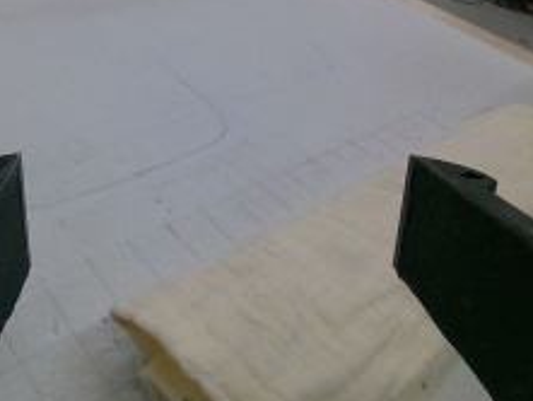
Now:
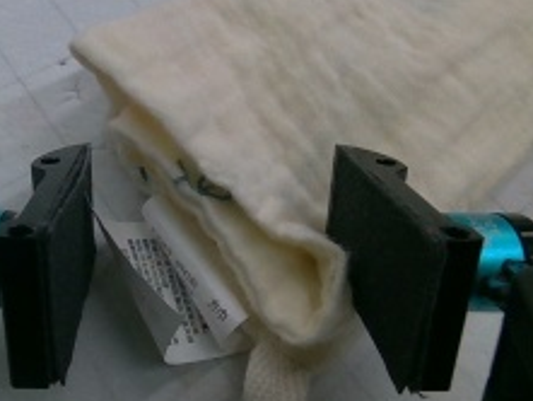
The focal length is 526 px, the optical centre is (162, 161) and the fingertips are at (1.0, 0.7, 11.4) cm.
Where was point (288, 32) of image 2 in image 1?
[265, 289]
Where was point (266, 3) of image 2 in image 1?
[248, 269]
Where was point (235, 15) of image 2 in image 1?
[228, 279]
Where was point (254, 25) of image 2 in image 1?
[242, 285]
